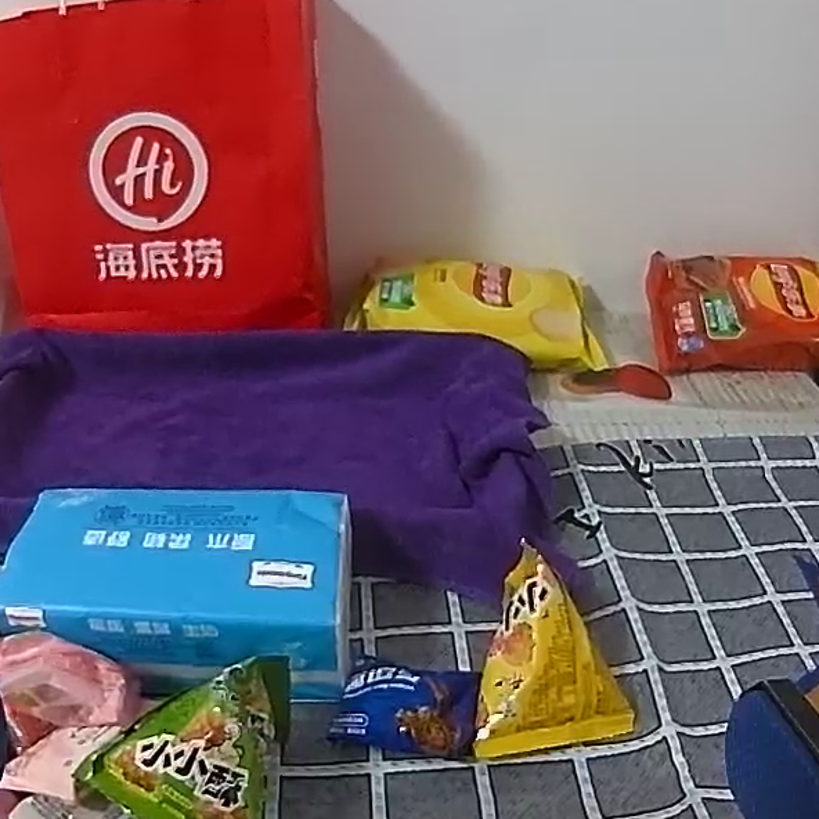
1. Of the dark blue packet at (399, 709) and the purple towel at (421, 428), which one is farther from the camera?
The purple towel is further.
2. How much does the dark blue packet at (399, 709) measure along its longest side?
Around 5.8 centimetres long.
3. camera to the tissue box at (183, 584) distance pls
I'd say 34.8 centimetres.
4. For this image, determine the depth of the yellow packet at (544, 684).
33.4 centimetres or so.
